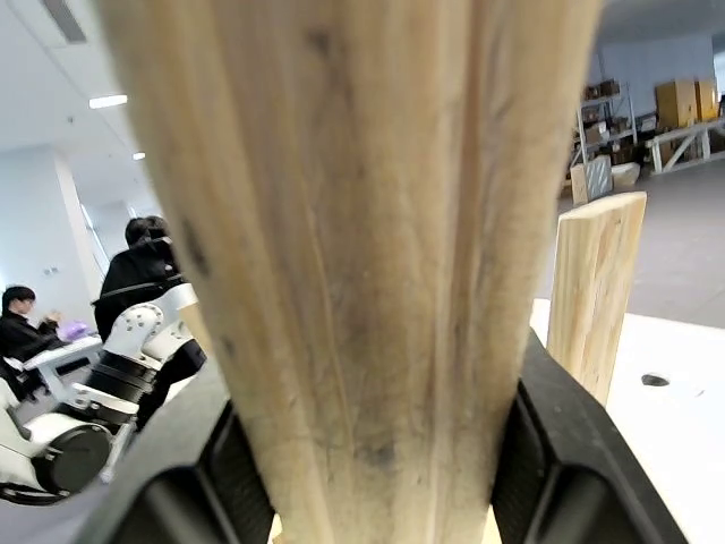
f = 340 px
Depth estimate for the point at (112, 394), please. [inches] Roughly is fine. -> 14in
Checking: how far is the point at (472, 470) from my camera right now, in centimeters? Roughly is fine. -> 7cm
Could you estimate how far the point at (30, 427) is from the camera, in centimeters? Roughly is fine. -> 31cm
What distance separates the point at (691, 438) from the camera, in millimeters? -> 291mm
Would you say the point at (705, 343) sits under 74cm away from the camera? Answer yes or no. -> yes
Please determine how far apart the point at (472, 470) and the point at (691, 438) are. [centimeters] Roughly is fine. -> 35cm
